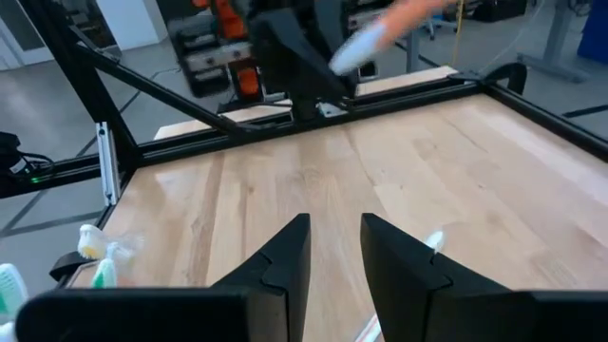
how much do we translate the arm in the plane normal to the approach direction to target the toothbrush at (381, 29)
I need it in centimetres. Tell me briefly.
2.7 centimeters right and 6.9 centimeters up.
What distance along the pointing axis separates the jaws from the toothbrush at (381, 29) in centimetres? Tell me briefly.
7.3 centimeters more.
